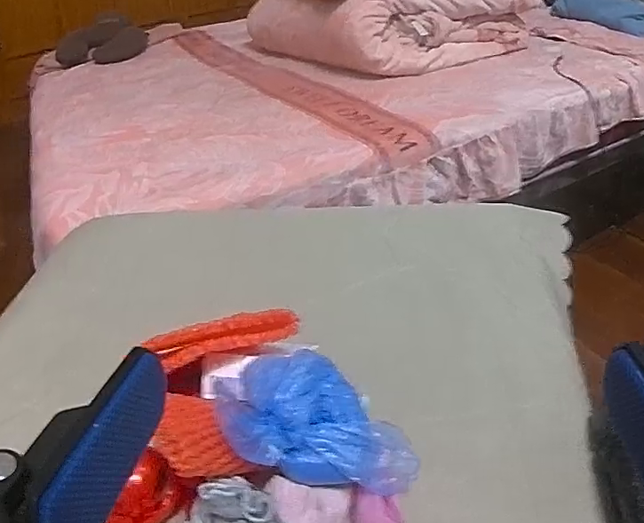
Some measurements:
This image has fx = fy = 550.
Estimate the true distance between pixel column 52, row 497 and pixel column 275, row 90. No need to be exact. Reply in plain English. -> Around 49 inches.
Estimate the true distance between pixel column 465, row 499 and pixel column 150, row 507. No need to be exact. Reply in plain English. -> Around 8 inches.
Estimate the true distance between pixel column 192, row 257 and pixel column 515, row 286. No need to be exact. Reply in plain English. -> Around 13 inches.
Pixel column 275, row 90 vs pixel column 150, row 507, which is nearer the lens? Reply in plain English. -> The closer one is pixel column 150, row 507.
How far is pixel column 52, row 497 from me, looking through this camera? No need to be exact. Reply in plain English. -> Maybe 3 inches.
Distance from camera to pixel column 515, row 286 minus distance to pixel column 465, row 499: what is it? No need to be exact. Reply in plain English. -> That's about 7 inches.
Distance of pixel column 520, row 225 from camera < 40 inches? (Y/N) -> Y
How far is pixel column 192, row 257 from me, looking through this camera? No need to be exact. Reply in plain English. -> 23 inches from the camera.
